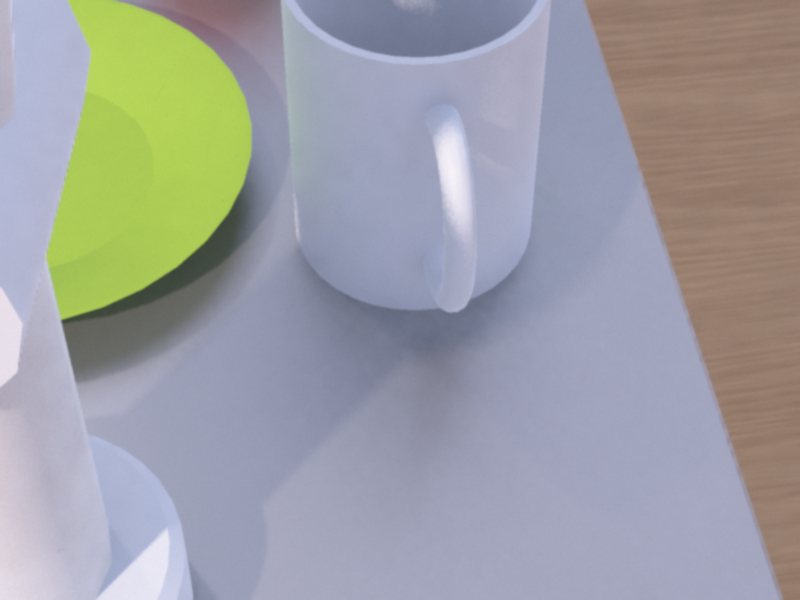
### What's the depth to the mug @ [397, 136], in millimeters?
530mm

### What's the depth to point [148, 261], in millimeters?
587mm

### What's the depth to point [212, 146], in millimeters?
624mm

